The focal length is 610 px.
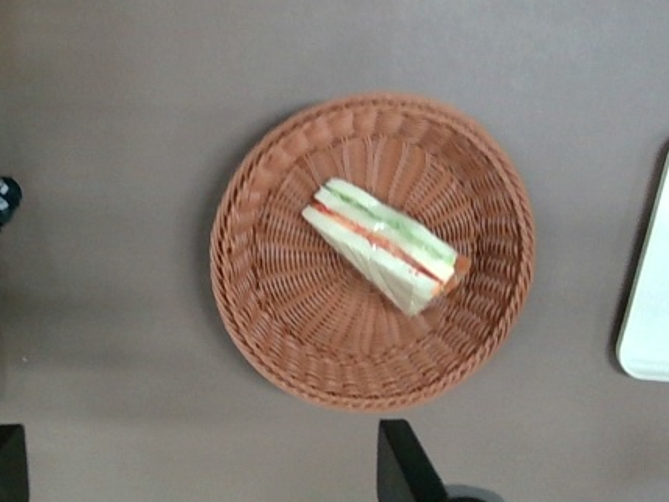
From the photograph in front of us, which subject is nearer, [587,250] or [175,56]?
[175,56]

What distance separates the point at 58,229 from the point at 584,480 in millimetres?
626

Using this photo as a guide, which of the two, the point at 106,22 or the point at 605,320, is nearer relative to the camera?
the point at 106,22

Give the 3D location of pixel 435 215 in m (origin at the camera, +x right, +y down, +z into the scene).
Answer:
(0.096, -0.034, 0.591)

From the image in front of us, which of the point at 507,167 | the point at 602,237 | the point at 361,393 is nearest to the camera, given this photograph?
the point at 507,167

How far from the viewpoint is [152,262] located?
57.0 cm

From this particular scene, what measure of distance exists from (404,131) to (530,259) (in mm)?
165

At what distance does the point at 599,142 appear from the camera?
2.011 feet

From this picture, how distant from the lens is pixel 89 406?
0.60 metres

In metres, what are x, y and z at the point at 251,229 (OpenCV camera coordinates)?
(-0.078, -0.020, 0.560)

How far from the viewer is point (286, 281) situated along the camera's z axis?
1.917 ft

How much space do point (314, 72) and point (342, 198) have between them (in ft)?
0.39

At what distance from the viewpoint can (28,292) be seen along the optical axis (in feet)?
1.83

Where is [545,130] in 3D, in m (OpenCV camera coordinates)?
(0.202, -0.117, 0.601)

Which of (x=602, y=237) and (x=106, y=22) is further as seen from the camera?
(x=602, y=237)

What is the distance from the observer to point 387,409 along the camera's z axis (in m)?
0.58

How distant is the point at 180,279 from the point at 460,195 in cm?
28.2

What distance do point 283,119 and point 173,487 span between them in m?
0.40

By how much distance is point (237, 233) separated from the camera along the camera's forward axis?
0.54 m

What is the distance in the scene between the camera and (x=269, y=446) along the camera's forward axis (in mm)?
640

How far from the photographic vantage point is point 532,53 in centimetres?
58.0

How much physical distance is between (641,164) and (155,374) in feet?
1.74

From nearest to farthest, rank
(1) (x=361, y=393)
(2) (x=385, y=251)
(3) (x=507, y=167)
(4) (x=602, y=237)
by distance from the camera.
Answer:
(2) (x=385, y=251), (3) (x=507, y=167), (1) (x=361, y=393), (4) (x=602, y=237)
